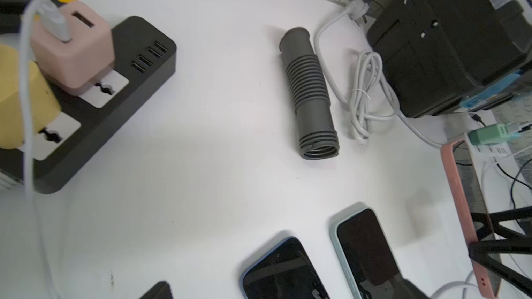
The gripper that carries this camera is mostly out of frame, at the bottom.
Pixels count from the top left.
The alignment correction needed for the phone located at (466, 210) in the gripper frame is 7.7 in to the right and 2.7 in down.
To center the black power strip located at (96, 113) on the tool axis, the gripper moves 5.5 in to the left and 1.5 in up.
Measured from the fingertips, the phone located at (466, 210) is 9.9 in away.
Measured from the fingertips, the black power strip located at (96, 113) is 7.1 in away.
